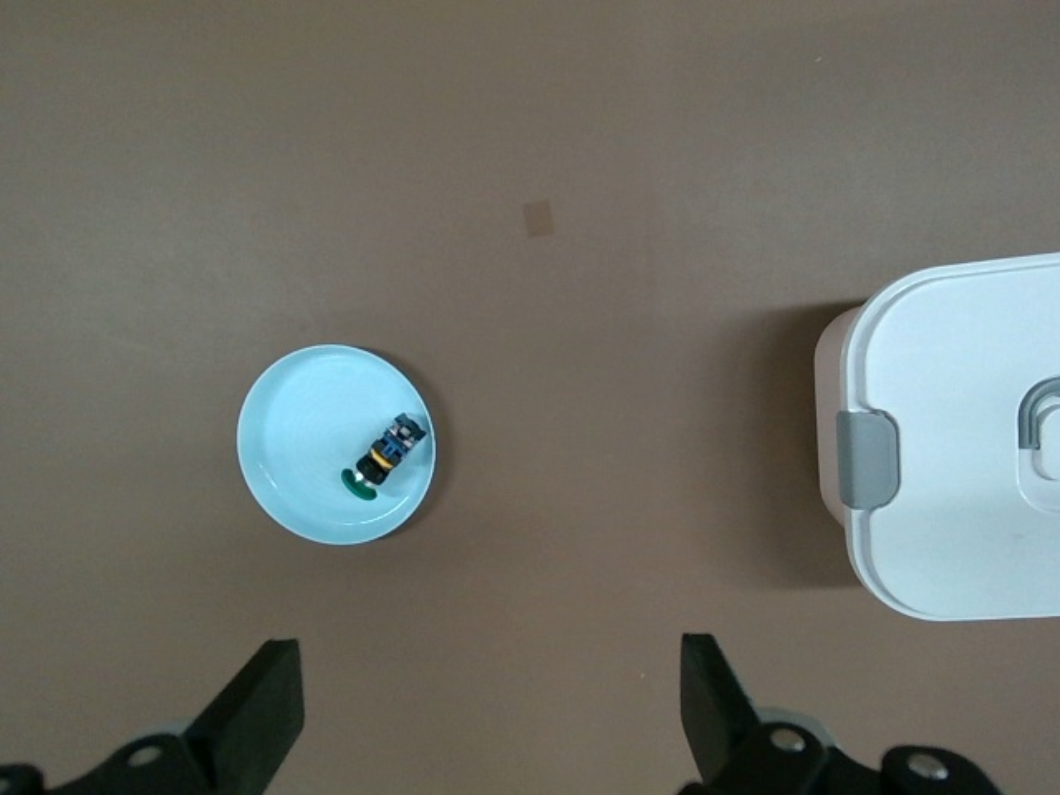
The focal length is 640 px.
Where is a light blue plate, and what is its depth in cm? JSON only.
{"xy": [315, 413], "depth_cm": 59.3}
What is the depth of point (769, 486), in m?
0.576
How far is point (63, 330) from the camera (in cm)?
60.2
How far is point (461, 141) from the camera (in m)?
0.552
